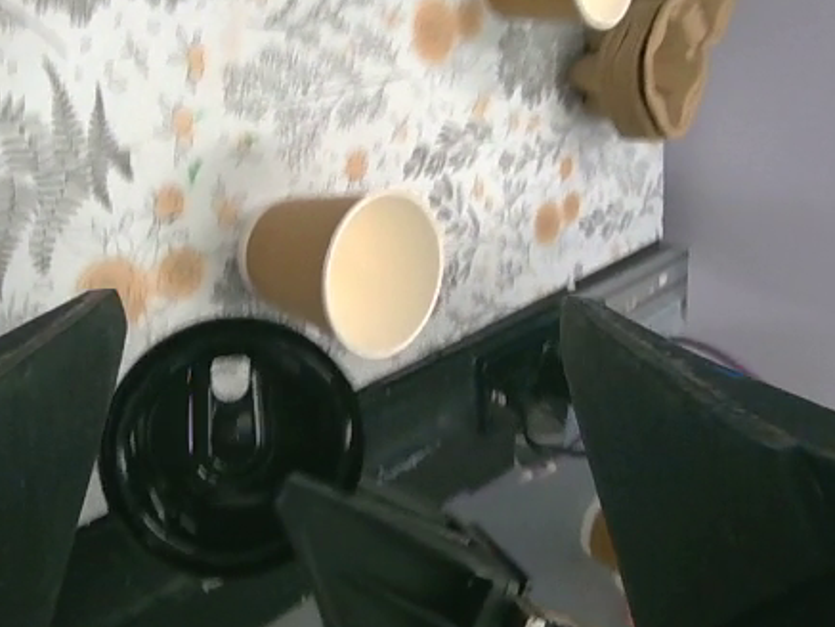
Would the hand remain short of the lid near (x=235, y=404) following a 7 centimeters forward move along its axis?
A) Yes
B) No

B)

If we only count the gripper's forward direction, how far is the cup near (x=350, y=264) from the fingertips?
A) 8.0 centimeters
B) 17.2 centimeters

B)

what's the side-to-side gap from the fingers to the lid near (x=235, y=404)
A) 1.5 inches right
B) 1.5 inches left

B)

